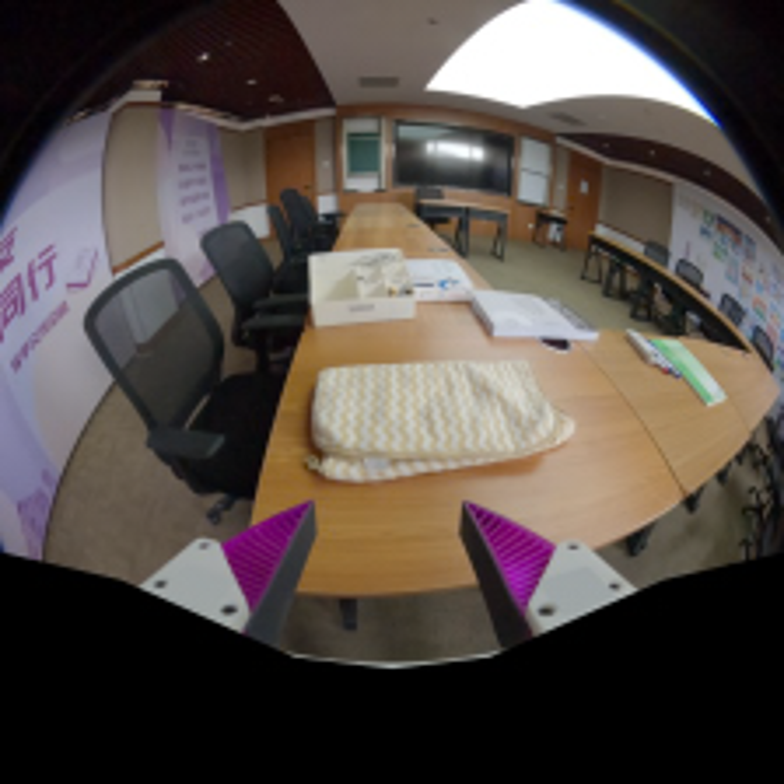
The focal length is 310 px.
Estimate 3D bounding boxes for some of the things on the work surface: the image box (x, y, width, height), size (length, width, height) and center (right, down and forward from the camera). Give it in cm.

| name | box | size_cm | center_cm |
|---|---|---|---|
| folded yellow striped cloth | [308, 360, 266, 123] | [33.8, 17.7, 3.7] | [7.0, 2.7, 39.4] |

